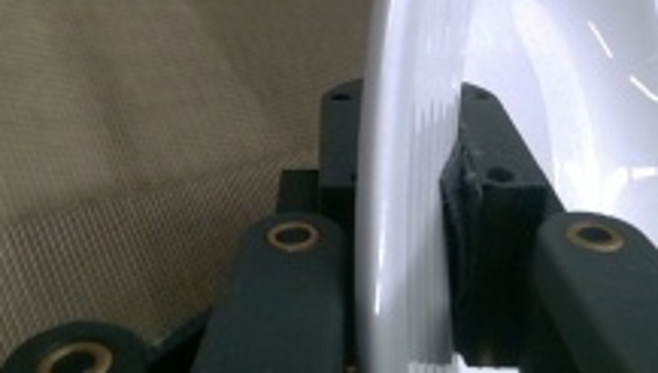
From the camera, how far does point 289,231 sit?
0.080 m

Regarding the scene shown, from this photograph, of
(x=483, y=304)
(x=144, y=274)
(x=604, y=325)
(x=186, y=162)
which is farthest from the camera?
(x=186, y=162)

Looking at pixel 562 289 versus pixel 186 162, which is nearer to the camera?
pixel 562 289

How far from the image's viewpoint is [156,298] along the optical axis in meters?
0.175

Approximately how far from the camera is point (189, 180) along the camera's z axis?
0.197m

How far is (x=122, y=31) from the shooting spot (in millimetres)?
203

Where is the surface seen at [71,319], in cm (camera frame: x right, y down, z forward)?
(-6.1, 3.1, 15.9)

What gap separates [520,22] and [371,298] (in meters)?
0.118

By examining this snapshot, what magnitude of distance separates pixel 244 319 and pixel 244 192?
5.75 inches

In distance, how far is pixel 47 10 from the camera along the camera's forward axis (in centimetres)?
18.9

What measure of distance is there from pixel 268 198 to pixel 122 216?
5.1 cm

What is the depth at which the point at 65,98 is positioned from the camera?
0.181m

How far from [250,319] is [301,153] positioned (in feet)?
0.556

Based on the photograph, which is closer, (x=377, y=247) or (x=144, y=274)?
(x=377, y=247)

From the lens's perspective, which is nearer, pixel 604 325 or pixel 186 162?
pixel 604 325

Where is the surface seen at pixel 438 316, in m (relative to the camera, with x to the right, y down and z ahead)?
(0.013, 0.015, 0.080)

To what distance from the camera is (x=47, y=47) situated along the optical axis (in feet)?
0.604

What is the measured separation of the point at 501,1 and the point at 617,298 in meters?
0.115

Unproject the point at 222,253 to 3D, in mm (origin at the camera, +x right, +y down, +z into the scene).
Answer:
(-31, 19, 194)

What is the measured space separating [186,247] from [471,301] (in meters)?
0.119

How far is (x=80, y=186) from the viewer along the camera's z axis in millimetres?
174

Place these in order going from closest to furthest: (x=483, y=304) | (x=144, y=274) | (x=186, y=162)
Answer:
(x=483, y=304), (x=144, y=274), (x=186, y=162)

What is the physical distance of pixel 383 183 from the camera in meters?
0.074
